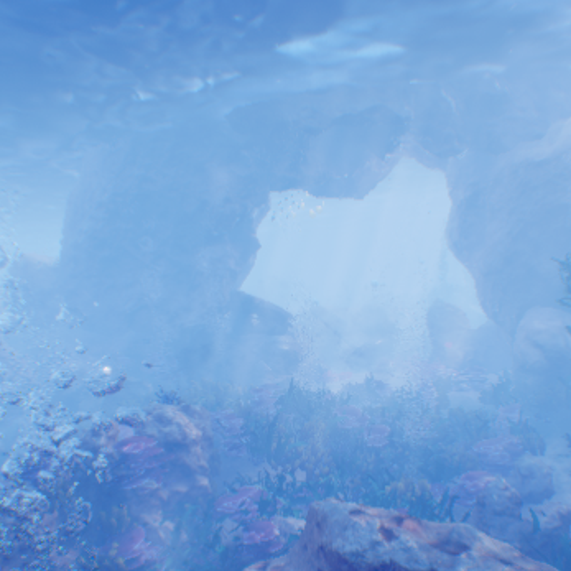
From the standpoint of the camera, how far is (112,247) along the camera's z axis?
84.7ft

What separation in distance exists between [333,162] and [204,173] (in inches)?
237

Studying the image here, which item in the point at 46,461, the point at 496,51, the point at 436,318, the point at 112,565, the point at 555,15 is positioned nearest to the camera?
the point at 112,565

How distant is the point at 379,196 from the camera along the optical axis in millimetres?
57956

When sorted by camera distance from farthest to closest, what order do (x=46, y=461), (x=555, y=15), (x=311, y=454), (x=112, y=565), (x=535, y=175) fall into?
(x=535, y=175)
(x=555, y=15)
(x=311, y=454)
(x=46, y=461)
(x=112, y=565)

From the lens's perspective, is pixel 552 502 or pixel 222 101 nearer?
pixel 552 502

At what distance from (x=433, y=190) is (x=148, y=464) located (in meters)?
52.9

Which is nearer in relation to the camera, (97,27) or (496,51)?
(97,27)

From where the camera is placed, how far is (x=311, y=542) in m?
8.38

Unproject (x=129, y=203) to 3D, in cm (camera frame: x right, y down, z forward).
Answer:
(-705, -347, 2528)

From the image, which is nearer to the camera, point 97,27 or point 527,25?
point 97,27

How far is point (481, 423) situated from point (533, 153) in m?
11.3

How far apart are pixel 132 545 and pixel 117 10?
12.4 metres

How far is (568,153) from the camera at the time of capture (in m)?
20.4

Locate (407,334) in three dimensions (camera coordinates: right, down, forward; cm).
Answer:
(892, 381, 3790)

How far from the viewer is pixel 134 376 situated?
79.6 feet

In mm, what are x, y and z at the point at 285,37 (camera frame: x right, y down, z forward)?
(56, -6964, 16707)

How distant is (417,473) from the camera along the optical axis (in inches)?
546

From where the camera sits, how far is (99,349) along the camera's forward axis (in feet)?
84.7

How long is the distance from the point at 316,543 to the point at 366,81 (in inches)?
703

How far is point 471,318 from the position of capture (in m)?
43.7

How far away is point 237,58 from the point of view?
58.4 ft

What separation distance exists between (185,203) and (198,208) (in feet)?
2.27
